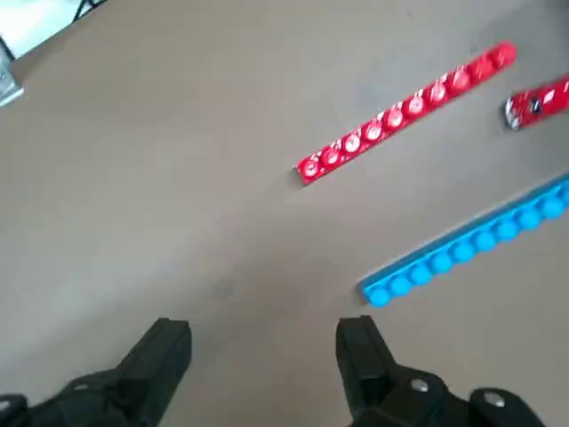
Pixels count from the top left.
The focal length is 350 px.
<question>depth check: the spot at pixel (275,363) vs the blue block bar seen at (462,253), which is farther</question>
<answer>The spot at pixel (275,363).</answer>
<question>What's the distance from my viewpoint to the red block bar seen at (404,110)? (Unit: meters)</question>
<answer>0.450 m.</answer>
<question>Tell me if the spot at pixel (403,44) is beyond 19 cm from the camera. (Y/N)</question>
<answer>Y.</answer>
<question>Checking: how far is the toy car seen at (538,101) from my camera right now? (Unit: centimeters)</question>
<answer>45.8 cm.</answer>
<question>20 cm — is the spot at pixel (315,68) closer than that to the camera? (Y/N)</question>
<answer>N.</answer>
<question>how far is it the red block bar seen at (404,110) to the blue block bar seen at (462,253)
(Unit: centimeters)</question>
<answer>20.9 cm.</answer>
